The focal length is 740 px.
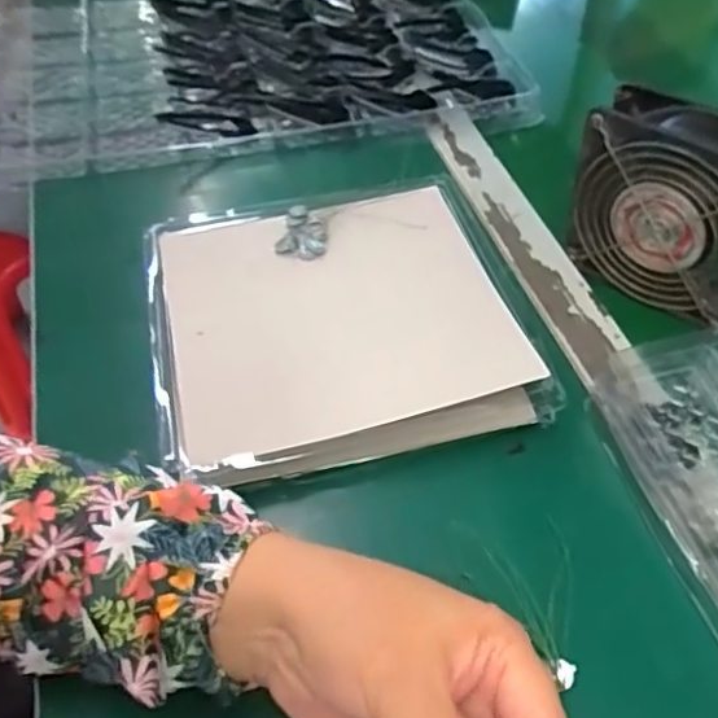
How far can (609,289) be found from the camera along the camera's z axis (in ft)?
1.618

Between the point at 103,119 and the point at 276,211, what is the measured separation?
0.209 m

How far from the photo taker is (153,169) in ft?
1.894

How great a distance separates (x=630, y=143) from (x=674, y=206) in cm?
4.5

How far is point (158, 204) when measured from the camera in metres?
0.576

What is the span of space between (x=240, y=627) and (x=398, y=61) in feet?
1.854

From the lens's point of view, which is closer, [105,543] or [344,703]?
[344,703]

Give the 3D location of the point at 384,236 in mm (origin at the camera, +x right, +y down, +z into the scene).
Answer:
(18, -78, 477)

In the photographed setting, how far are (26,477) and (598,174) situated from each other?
353 millimetres

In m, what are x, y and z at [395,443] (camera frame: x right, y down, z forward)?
(0.020, 0.044, 0.379)

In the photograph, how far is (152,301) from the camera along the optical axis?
1.438 feet

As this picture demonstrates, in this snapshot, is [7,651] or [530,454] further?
[530,454]

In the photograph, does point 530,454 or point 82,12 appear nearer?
point 530,454

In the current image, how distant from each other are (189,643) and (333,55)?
1.821 ft

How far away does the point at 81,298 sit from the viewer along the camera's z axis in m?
0.573

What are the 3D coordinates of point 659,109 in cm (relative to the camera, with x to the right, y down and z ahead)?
(18.0, -14.8, 42.9)

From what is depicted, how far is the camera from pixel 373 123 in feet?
1.940

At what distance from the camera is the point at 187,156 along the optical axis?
22.69 inches

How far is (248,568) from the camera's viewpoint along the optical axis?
26.2 centimetres

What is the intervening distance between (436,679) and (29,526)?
170 millimetres

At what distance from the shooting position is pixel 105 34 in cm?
73.7

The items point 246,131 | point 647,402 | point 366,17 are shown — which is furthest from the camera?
point 366,17

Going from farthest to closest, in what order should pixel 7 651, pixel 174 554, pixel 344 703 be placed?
pixel 7 651 > pixel 174 554 > pixel 344 703
